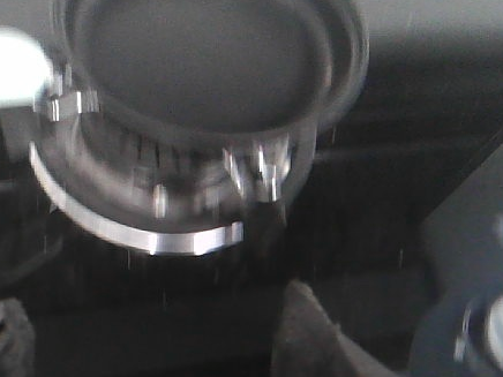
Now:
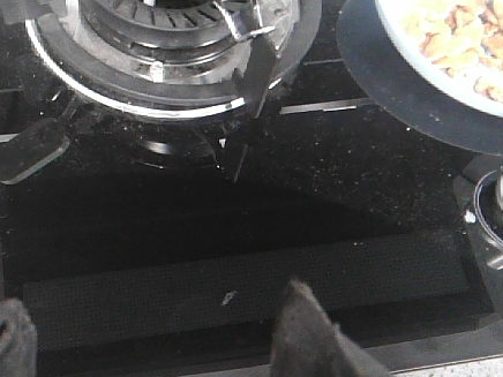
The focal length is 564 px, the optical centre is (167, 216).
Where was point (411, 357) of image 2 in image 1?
out of view
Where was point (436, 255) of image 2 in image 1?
out of view
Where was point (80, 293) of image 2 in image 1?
out of view
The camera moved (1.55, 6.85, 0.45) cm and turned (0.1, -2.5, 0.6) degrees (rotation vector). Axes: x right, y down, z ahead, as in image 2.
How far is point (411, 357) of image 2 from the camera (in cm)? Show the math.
Match in image 1: out of view, so can't triangulate
Depth by eye ~ 27.3 cm
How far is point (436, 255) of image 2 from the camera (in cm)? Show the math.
Match in image 1: out of view, so can't triangulate
Depth by eye ~ 29.7 cm
